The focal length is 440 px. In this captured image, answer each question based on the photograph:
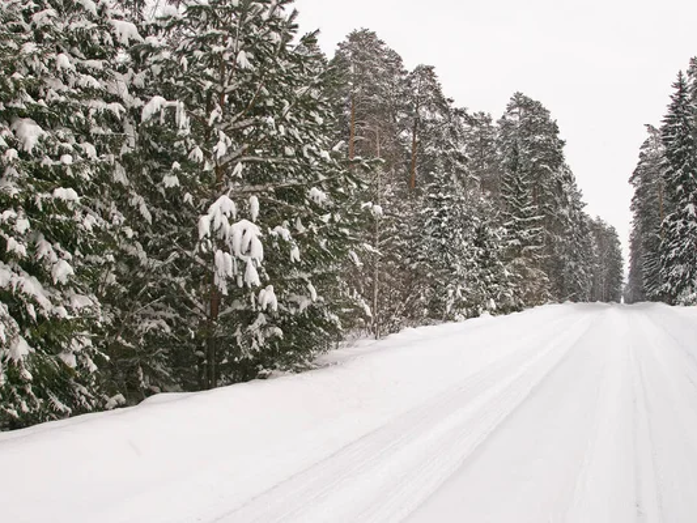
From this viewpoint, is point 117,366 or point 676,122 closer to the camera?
point 117,366

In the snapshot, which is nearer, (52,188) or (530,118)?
(52,188)

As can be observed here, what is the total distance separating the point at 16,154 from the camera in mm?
5268

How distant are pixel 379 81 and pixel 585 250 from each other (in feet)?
132

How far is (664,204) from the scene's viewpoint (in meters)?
38.3

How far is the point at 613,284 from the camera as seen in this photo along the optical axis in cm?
7371

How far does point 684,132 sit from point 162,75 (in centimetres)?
3587

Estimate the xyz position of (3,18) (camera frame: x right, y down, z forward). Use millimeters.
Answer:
(-5081, -3570, 6331)

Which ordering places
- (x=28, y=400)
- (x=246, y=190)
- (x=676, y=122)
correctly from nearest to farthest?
(x=28, y=400), (x=246, y=190), (x=676, y=122)

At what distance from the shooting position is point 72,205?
228 inches

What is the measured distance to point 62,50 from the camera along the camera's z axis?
708 cm

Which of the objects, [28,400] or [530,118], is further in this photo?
[530,118]

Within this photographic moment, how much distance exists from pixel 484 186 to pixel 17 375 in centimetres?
3798

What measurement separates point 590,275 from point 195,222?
188ft

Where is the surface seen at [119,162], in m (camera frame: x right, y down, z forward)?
(-4.06, -1.75, 7.68)

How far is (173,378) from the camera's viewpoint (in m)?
8.88

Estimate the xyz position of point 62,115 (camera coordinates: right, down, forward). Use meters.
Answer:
(-4.33, -2.20, 6.52)

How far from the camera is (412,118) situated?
25214 millimetres

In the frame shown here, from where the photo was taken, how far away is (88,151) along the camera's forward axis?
266 inches

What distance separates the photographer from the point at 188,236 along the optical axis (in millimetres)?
7998

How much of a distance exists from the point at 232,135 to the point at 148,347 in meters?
4.30

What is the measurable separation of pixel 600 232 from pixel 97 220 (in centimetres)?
7853

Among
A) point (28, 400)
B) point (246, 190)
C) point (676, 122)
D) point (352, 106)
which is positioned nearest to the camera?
point (28, 400)
